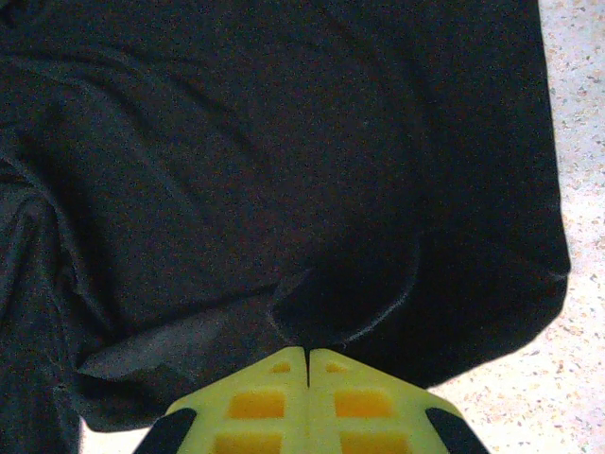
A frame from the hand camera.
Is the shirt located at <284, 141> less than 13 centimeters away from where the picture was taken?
no
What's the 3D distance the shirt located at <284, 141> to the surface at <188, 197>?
8.8 centimeters
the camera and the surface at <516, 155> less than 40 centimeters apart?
yes
